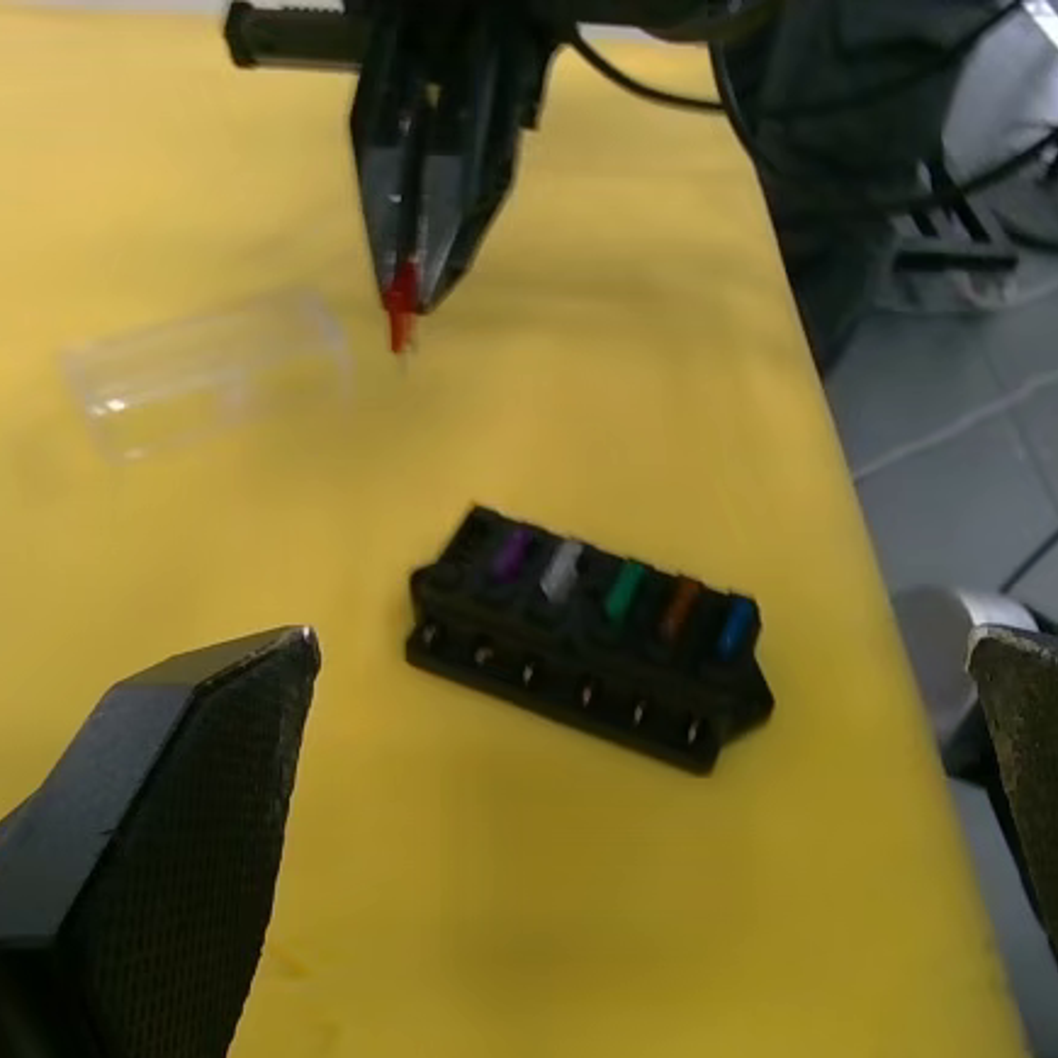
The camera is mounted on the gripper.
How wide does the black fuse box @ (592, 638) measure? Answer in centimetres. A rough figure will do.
5 centimetres.
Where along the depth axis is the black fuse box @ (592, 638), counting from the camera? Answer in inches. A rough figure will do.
10 inches.
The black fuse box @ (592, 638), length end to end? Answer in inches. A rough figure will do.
4 inches.
